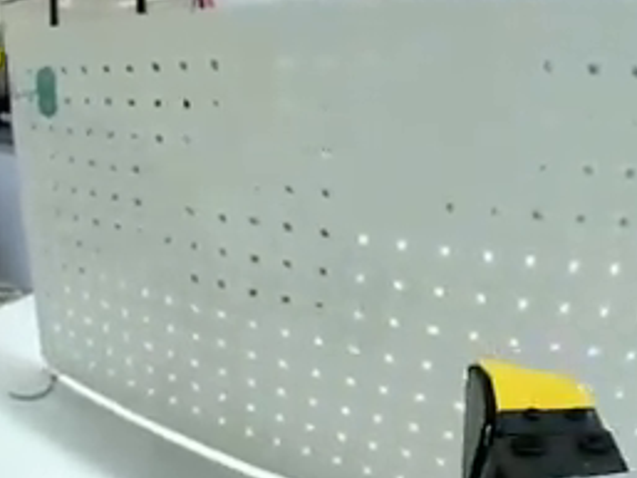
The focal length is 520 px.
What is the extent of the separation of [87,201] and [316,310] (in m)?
0.215

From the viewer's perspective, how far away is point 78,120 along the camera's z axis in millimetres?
387

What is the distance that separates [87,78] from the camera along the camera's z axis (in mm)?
368

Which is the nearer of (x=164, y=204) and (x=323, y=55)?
(x=323, y=55)

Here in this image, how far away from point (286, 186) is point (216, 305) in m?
0.112

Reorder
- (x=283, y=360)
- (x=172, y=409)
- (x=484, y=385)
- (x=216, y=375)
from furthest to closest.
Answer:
(x=172, y=409), (x=216, y=375), (x=283, y=360), (x=484, y=385)

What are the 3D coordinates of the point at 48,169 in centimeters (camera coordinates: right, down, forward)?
(-24.0, -5.7, 42.1)

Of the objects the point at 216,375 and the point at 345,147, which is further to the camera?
the point at 216,375

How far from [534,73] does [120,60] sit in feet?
0.934

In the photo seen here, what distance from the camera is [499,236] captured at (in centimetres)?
28.5

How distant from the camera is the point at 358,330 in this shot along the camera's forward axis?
34.0 centimetres

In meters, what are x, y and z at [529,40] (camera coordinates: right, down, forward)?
(0.115, -0.094, 0.245)

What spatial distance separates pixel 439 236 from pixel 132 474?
317mm

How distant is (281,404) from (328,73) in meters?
0.242

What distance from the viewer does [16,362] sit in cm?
52.7

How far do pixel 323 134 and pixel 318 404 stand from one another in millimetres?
193

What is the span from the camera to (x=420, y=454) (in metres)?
0.349

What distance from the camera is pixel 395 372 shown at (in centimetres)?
33.7

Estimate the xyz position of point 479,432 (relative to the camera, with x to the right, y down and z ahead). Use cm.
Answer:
(3.3, 3.8, 9.5)

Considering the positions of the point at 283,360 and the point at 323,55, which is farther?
the point at 283,360

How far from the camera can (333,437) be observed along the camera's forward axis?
14.77 inches

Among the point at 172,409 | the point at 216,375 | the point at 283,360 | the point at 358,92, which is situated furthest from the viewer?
the point at 172,409

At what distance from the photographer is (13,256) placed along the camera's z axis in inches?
87.57
